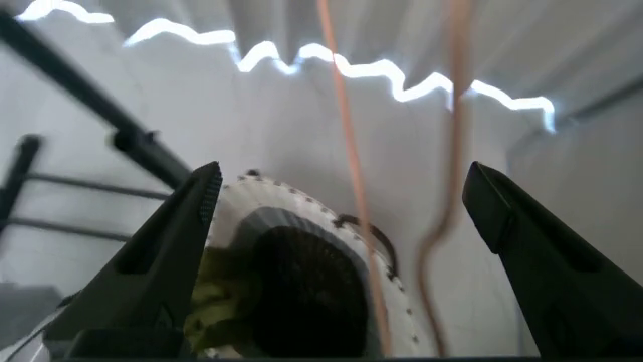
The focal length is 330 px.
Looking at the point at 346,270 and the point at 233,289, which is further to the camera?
the point at 346,270

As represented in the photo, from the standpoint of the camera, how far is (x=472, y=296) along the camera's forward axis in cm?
100.4

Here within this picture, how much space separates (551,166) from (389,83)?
57.6 cm

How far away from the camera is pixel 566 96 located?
3.565ft

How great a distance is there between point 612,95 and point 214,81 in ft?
4.012

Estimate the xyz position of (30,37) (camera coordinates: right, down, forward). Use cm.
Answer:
(-19.1, -9.7, 21.2)

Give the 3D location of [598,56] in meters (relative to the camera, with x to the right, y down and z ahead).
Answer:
(0.800, -0.366, 0.920)

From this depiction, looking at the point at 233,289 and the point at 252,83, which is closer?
the point at 233,289

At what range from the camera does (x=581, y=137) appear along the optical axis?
2.957 feet

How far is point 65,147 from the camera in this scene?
1049 millimetres

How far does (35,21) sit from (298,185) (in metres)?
1.119

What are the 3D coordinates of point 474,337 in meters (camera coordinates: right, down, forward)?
(0.468, 0.462, 0.975)

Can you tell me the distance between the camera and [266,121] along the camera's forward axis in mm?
1113

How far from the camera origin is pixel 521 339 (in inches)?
38.29

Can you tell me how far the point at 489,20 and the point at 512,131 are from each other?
45.9cm

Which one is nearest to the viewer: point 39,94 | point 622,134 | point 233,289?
point 233,289

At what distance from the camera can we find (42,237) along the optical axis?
3.182 feet

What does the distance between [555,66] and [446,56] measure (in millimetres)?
326

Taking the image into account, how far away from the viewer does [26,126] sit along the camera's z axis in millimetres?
1058

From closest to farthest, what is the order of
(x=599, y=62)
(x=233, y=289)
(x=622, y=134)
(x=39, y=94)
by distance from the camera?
(x=233, y=289), (x=622, y=134), (x=599, y=62), (x=39, y=94)

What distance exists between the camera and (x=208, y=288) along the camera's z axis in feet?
1.689

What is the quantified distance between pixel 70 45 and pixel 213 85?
1.744 feet

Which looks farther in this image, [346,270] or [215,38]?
[215,38]
